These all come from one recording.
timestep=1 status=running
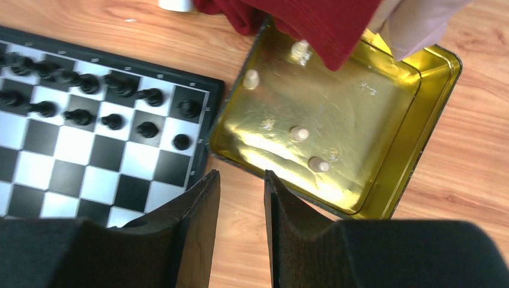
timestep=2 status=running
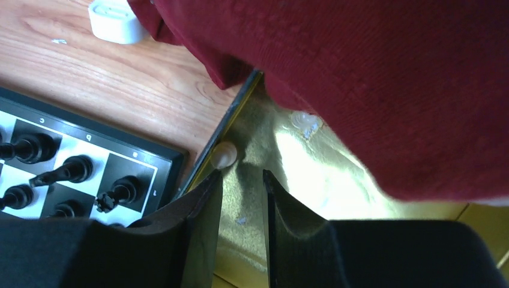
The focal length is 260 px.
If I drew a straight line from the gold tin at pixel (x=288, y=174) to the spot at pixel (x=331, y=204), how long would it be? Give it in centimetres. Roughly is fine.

4 centimetres

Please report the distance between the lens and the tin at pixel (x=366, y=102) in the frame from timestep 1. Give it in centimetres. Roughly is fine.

27 centimetres

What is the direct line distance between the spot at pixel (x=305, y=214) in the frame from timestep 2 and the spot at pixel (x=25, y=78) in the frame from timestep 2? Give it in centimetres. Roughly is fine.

21 centimetres

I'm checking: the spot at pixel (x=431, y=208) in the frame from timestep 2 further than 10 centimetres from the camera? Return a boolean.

True

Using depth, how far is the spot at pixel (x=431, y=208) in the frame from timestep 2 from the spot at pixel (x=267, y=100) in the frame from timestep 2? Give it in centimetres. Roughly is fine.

14 centimetres

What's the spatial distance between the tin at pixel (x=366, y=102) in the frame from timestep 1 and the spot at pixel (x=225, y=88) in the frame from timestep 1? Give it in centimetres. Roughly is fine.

15 centimetres

